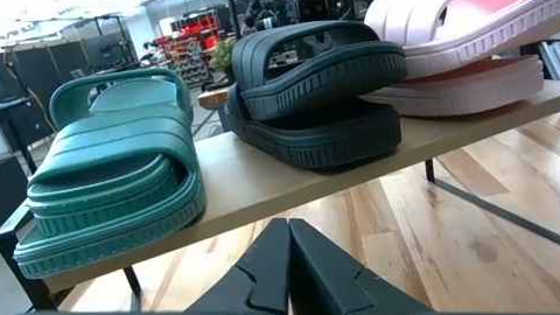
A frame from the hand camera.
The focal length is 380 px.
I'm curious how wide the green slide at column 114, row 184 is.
To grasp the green slide at column 114, row 184, the gripper must open about 9.6 centimeters.

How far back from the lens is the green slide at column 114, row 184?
The range from the camera to the green slide at column 114, row 184 is 21.2 centimeters.

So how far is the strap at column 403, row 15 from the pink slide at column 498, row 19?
The estimated distance from the pink slide at column 498, row 19 to the strap at column 403, row 15 is 7.2 centimeters.

